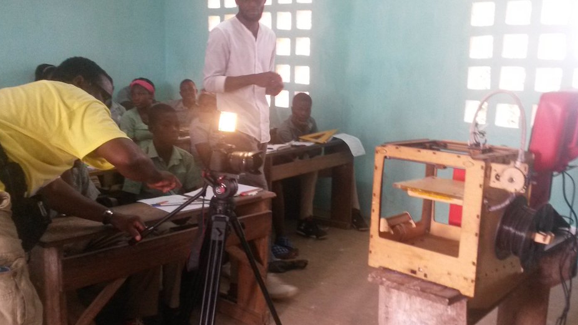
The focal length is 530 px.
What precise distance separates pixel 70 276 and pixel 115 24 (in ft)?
12.8

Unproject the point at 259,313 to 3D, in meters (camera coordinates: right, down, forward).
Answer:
(-0.14, 0.70, 2.45)

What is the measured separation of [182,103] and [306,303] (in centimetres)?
285

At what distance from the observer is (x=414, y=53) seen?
12.5 ft

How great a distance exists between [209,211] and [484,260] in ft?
2.83

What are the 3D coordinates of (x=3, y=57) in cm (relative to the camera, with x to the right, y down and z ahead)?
(-232, -85, 443)

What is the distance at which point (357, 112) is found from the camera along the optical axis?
417 centimetres

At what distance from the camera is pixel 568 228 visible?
1.67 m

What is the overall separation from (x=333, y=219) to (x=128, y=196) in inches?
81.8

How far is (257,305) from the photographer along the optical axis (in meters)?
2.48

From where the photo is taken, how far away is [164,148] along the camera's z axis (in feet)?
9.32

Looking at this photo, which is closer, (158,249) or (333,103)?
(158,249)

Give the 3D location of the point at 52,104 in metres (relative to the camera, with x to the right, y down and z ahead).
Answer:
(-0.61, -0.15, 1.39)

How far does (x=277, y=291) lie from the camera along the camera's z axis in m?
2.73

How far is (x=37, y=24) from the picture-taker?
4.60 metres

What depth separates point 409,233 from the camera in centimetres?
157

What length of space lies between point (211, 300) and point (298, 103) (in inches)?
102

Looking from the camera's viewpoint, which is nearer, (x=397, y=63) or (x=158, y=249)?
(x=158, y=249)

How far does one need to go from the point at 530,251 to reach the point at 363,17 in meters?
2.97

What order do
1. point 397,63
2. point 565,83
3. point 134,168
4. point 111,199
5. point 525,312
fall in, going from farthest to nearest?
point 397,63 → point 565,83 → point 111,199 → point 525,312 → point 134,168

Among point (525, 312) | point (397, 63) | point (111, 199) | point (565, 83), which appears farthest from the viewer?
point (397, 63)

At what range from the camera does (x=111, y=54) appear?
5.14 m

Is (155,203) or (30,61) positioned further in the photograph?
(30,61)
